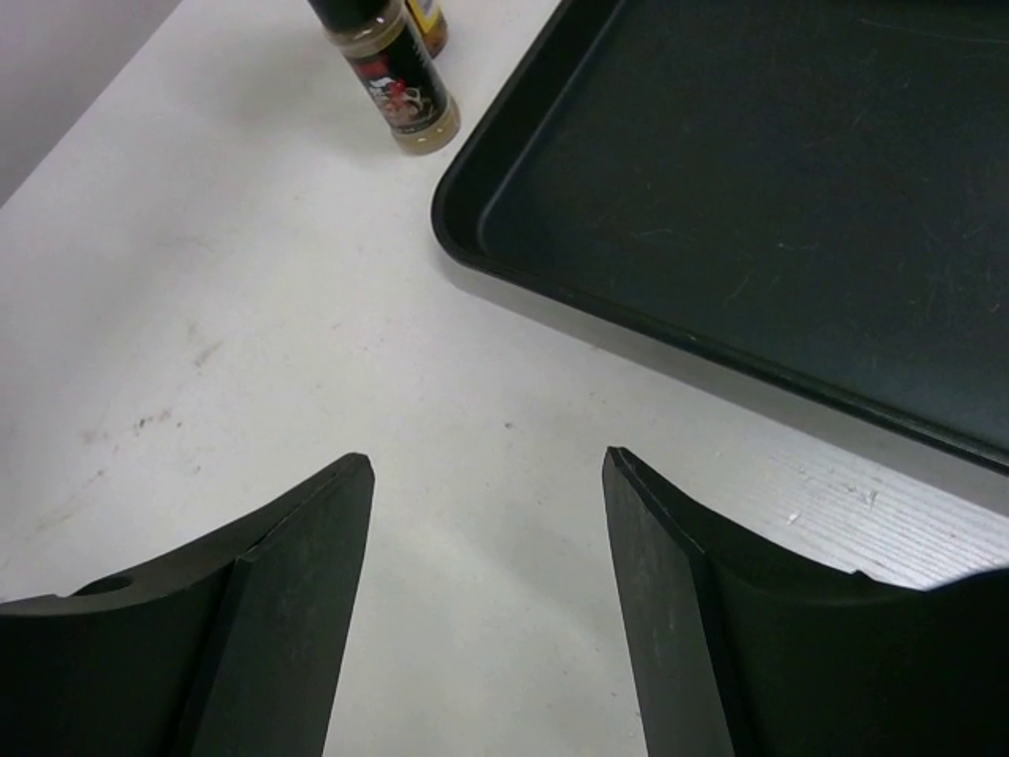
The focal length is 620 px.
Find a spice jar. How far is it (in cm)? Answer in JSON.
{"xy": [372, 32], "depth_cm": 27.7}
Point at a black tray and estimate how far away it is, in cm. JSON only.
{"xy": [759, 182], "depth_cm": 26.9}
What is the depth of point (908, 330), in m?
0.23
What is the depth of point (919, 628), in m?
0.04
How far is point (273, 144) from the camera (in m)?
0.39
